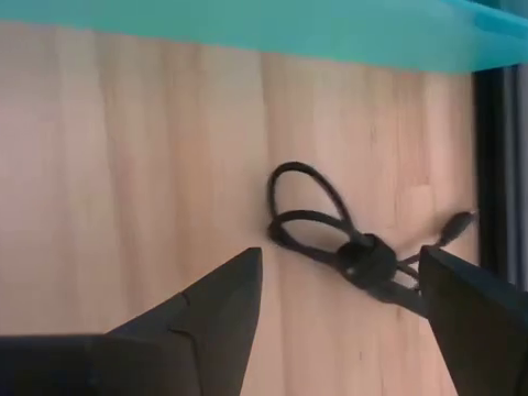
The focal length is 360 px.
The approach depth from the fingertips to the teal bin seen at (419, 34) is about 4.2 centimetres.
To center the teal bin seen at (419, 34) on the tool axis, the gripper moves 2.8 centimetres to the right and 6.6 centimetres up.
